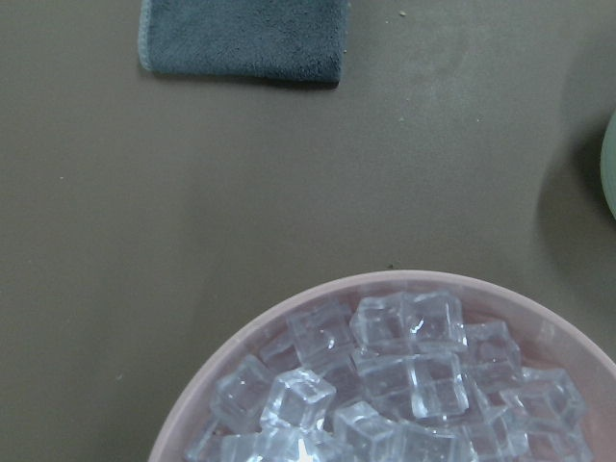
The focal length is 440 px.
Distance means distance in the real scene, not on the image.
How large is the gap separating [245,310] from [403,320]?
11.0 cm

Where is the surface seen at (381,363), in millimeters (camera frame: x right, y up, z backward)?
(31, -58, -191)

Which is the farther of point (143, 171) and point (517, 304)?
point (143, 171)

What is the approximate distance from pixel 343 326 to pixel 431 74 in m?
0.175

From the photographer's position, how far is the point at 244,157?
274mm

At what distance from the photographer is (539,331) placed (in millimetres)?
185

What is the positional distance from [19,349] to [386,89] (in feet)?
0.891

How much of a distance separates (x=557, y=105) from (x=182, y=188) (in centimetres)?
23.7

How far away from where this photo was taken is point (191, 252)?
0.881 ft

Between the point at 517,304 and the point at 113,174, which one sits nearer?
the point at 517,304

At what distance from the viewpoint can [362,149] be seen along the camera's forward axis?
0.898 ft

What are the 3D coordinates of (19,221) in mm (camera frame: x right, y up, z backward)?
(-177, 5, -271)

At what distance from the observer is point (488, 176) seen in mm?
271

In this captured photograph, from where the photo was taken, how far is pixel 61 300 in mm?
266

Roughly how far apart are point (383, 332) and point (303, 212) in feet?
0.339

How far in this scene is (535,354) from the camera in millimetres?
195

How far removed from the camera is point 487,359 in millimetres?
194

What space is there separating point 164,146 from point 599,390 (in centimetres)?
25.7

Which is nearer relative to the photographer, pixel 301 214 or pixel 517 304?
pixel 517 304

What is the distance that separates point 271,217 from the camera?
0.886ft

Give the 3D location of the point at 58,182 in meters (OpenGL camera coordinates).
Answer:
(-0.154, 0.029, -0.273)
